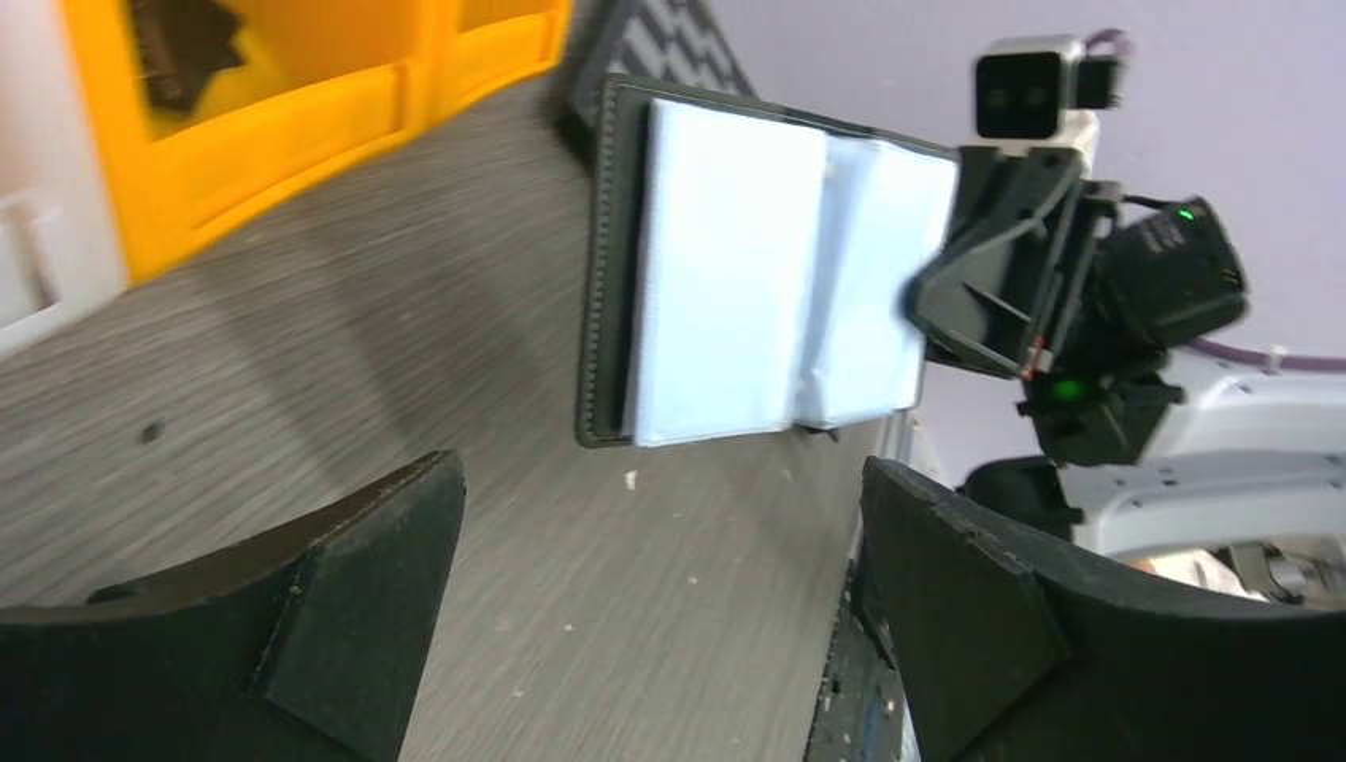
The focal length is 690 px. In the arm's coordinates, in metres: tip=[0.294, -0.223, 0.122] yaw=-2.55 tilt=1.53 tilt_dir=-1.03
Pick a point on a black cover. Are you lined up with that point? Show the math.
Black cover: pixel (629, 91)
Spot straight below the gripper: (369, 578)
Offset right in the picture ≈ -0.033 m (as if seen from straight overhead; perspective puts the point's pixel right of the landing spot)
Offset up in the picture ≈ 0.089 m
Picture right, in the arm's axes = (cos(yaw), sin(yaw)) = (cos(-2.55), sin(-2.55)) = (-0.830, -0.558)
Picture up, in the arm's axes = (-sin(yaw), cos(yaw)) = (0.558, -0.830)
Move = offset right × picture right + offset up × picture up = -0.033 × (-0.830, -0.558) + 0.089 × (0.558, -0.830) = (0.077, -0.055) m
New position = tip + move = (0.294, -0.223) + (0.077, -0.055) = (0.371, -0.278) m
Distance to move = √(0.077² + (-0.055)²) = 0.095 m
Lined up (within 0.02 m)? 0.095 ≥ 0.02, so no
